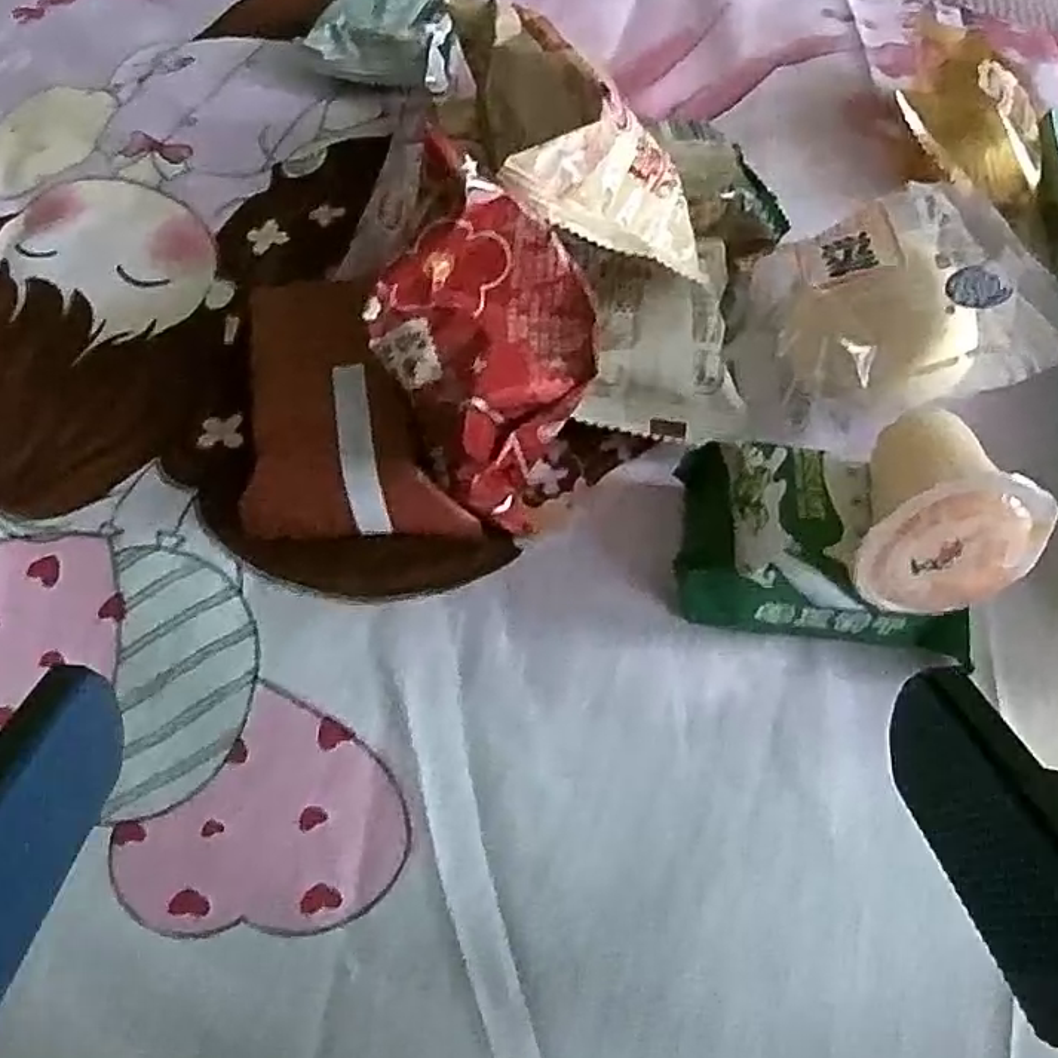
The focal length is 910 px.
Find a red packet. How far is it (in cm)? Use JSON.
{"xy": [484, 321], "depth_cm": 19.7}
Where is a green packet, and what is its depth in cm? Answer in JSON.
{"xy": [772, 515], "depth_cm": 20.7}
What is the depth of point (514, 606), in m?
0.218
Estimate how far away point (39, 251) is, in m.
0.278
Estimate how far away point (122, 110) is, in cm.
31.8
